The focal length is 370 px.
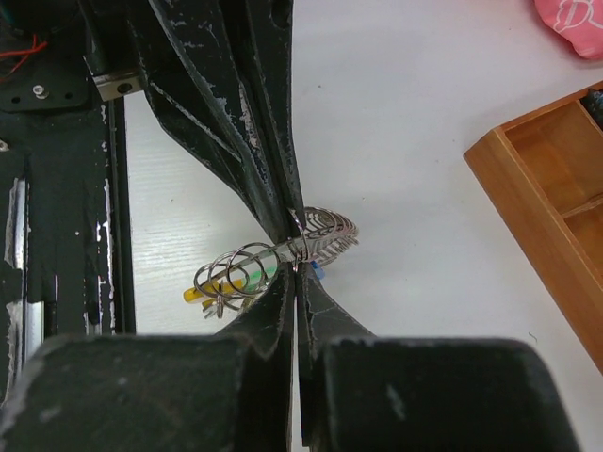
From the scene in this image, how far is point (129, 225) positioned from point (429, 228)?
0.244m

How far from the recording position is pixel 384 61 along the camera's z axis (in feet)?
1.174

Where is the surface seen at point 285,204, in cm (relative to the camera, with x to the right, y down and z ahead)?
(-0.6, -0.8, 13.8)

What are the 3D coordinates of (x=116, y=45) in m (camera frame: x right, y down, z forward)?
(-0.072, -0.070, 0.141)

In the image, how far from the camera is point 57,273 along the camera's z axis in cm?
26.6

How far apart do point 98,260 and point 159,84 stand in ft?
0.606

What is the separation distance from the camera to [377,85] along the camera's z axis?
349mm

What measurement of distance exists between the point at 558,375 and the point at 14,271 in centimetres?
42.1

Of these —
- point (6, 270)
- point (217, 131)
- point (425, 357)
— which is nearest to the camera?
point (425, 357)

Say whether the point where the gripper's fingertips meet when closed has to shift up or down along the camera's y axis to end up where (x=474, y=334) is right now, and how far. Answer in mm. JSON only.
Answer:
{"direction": "down", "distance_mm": 69}

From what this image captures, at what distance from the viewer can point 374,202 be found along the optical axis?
31.4 cm

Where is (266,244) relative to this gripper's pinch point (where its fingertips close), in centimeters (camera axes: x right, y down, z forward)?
(-2.5, -0.4, 13.2)

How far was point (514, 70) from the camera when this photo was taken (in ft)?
1.223

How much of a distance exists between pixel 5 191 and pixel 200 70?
0.258 m

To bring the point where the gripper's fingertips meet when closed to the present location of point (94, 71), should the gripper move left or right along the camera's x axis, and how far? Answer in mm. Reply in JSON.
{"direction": "left", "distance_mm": 80}

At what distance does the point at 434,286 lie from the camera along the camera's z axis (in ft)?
0.982

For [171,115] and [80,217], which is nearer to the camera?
[171,115]

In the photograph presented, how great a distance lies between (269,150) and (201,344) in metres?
0.102

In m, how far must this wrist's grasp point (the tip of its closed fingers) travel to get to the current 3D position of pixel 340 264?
0.150

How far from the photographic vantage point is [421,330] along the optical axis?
0.945 feet

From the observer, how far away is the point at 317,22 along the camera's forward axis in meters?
0.362

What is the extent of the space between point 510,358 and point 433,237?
29.4 centimetres

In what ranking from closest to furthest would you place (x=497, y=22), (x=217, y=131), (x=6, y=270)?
(x=217, y=131) → (x=6, y=270) → (x=497, y=22)

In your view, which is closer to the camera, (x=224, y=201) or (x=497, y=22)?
(x=224, y=201)

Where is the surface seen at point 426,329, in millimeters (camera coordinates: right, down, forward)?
(98, 80, 289)

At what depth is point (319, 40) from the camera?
1.168 feet

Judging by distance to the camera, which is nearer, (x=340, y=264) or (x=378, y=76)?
(x=340, y=264)
